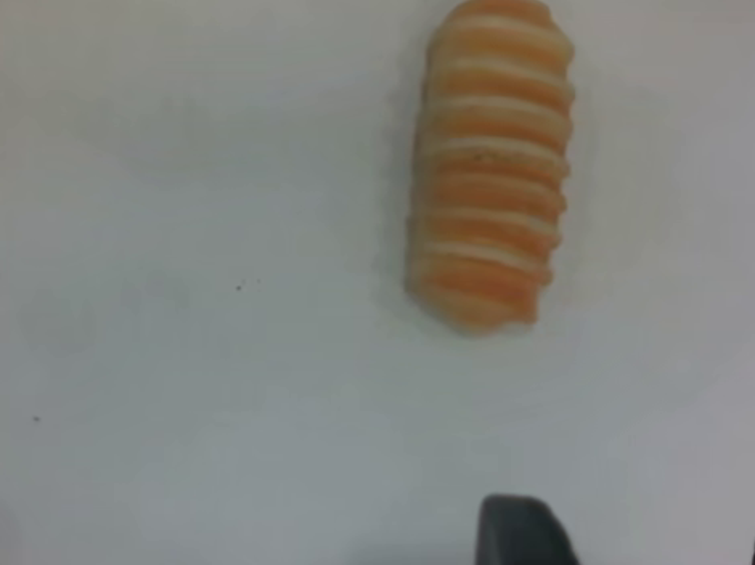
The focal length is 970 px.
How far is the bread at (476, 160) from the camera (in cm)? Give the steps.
Actual size ≈ 6.3 cm
Endpoints: (415, 154), (570, 171)
Apparent size = √((570 − 415)² + (171 − 154)²) = 156 px
Distance from the camera = focal length × actual size / apparent size = 970 × 6.3 / 156 = 39.2 cm
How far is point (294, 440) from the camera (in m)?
0.407
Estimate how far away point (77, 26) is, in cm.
45.3
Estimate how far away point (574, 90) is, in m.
0.414
